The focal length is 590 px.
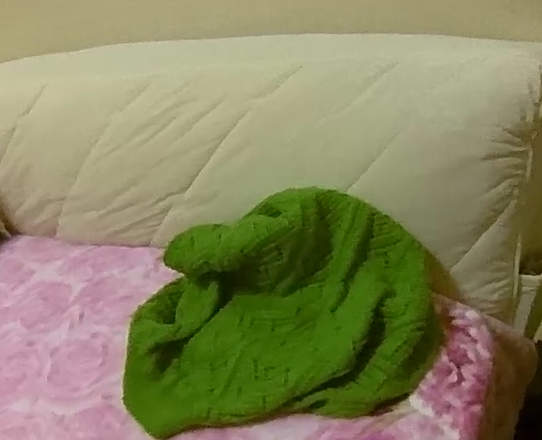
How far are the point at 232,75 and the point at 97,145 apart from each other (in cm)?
22.8

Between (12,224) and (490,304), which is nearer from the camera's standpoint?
(490,304)

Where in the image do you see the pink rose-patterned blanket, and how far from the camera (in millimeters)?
(25, 438), 619 millimeters

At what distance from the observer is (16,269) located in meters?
0.889

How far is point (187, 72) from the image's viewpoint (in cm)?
74.2

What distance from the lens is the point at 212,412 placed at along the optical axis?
0.565m

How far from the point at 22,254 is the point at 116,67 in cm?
34.5

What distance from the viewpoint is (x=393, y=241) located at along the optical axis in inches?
24.23

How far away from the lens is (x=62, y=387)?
2.199 ft

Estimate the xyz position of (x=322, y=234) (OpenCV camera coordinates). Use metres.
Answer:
(0.054, 0.015, 0.621)

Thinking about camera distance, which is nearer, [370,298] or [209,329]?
[370,298]

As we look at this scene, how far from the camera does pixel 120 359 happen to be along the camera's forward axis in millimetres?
682

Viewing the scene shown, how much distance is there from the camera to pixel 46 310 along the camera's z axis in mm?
792

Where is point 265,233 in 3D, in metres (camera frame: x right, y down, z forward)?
(-0.005, 0.014, 0.615)

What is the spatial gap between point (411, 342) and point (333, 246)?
0.135 meters

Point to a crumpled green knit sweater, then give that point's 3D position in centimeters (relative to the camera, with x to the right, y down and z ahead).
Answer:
(281, 339), at (1.0, 12.2, 59.3)

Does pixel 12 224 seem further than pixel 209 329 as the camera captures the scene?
Yes

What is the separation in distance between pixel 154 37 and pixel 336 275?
0.488 m

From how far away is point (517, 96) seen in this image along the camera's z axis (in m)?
0.586
